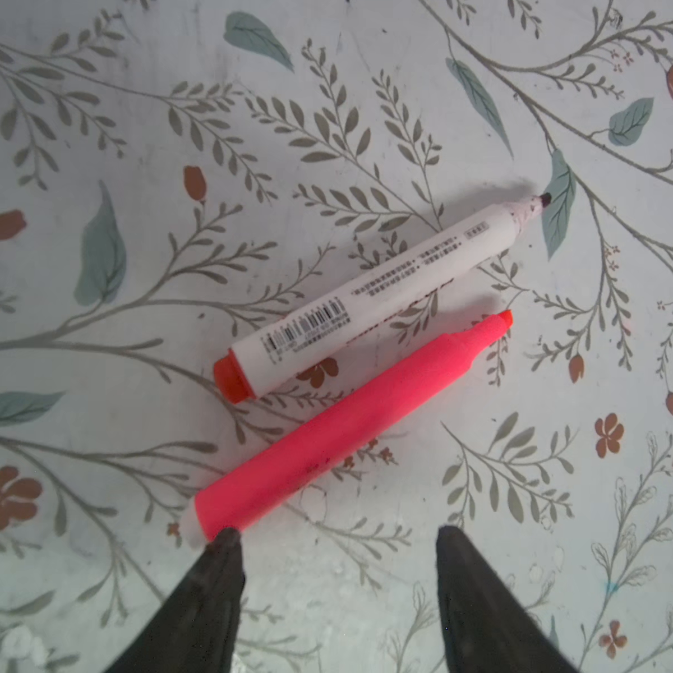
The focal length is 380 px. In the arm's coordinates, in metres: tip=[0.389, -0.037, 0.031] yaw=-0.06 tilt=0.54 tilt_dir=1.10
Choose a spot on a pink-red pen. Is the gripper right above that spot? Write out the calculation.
Pink-red pen: pixel (350, 419)
Where the gripper would land: (318, 500)
Gap right in the picture ≈ 0.007 m
Gap up in the picture ≈ 0.026 m
Picture right, in the arm's axes = (cos(yaw), sin(yaw)) = (cos(-0.06), sin(-0.06)) = (0.998, -0.060)
Picture up, in the arm's axes = (-sin(yaw), cos(yaw)) = (0.060, 0.998)
Move = gap right · picture right + gap up · picture up = 0.007 · (0.998, -0.060) + 0.026 · (0.060, 0.998) = (0.009, 0.026) m
Goal = tip + move = (0.389, -0.037) + (0.009, 0.026) = (0.398, -0.011) m
Length of the move = √(0.009² + 0.026²) = 0.028 m
Lined up (within 0.02 m)? 0.028 ≥ 0.02, so no
